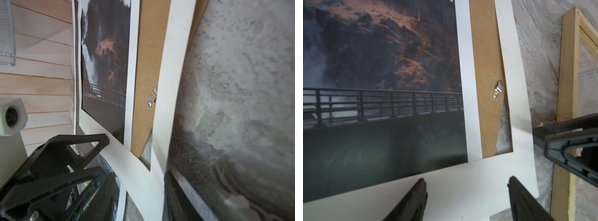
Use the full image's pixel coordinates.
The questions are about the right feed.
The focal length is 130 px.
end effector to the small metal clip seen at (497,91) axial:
7.8 centimeters.
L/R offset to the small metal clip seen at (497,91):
3.7 centimeters right.
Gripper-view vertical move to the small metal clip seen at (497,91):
Up.
